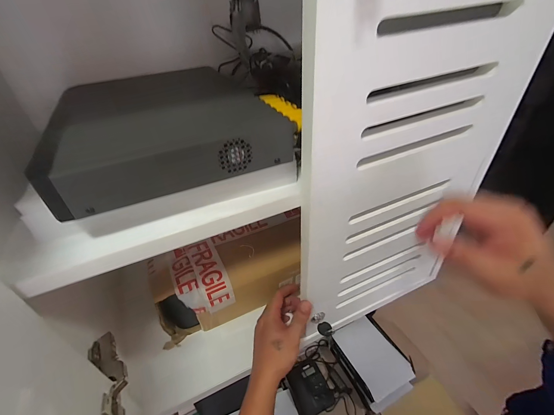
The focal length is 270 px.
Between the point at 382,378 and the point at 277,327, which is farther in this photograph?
the point at 382,378

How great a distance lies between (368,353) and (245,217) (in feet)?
4.113

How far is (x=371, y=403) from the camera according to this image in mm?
1169

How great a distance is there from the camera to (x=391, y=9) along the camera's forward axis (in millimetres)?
222

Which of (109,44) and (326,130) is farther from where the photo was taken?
(109,44)

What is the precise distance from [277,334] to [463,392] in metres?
1.386

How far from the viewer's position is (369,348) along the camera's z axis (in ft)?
4.255

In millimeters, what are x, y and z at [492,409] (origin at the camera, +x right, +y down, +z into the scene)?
(928, 879, 1208)

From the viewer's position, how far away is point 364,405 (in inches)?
47.28

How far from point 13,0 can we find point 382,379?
1.591m

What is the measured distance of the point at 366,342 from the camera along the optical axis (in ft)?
4.292

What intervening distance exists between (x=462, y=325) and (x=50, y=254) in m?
1.577

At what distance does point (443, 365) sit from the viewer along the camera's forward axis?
4.383ft

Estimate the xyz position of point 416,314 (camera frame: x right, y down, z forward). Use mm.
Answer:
(705, 546, 1415)

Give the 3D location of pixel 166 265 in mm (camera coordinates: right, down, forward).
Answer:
(-188, 100, 456)

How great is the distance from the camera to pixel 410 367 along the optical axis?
122.2cm

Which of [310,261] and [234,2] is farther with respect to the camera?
[234,2]

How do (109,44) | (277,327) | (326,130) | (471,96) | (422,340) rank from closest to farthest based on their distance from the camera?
1. (326,130)
2. (471,96)
3. (277,327)
4. (109,44)
5. (422,340)

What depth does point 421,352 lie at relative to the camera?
1381 mm

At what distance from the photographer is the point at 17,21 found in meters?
0.368

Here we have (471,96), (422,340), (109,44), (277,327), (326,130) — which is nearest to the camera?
(326,130)

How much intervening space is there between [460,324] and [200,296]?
136.0 centimetres

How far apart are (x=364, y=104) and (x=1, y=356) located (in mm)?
359
